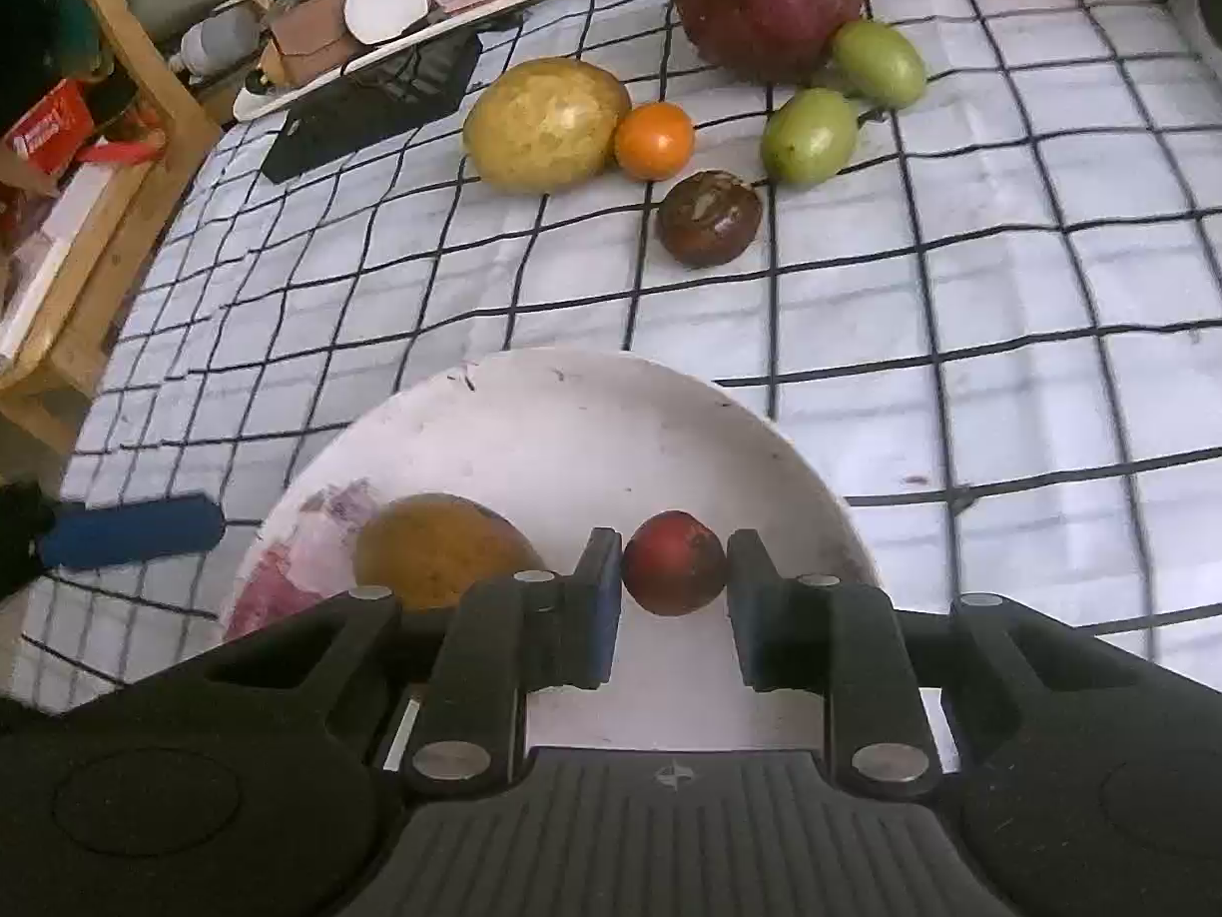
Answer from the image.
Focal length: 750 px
Question: If the two were slid sideways, each keeping its distance from the camera, until they overlapped in the picture, which of the yellow fruit at (546, 127) or the brown oval fruit at (444, 551) would be on top?
Answer: the brown oval fruit

Question: Suppose the small red fruit at (674, 561) and the brown oval fruit at (444, 551) trade spots. Would the small red fruit at (674, 561) then be the one farther right in the image?
Answer: no

Question: Would the lens need a longer focus distance for the yellow fruit at (546, 127) than for the brown oval fruit at (444, 551)?
Answer: yes

Question: After turning this image a quarter turn counterclockwise, is the brown oval fruit at (444, 551) below or above the dark brown fruit at (709, 219)?
Answer: below

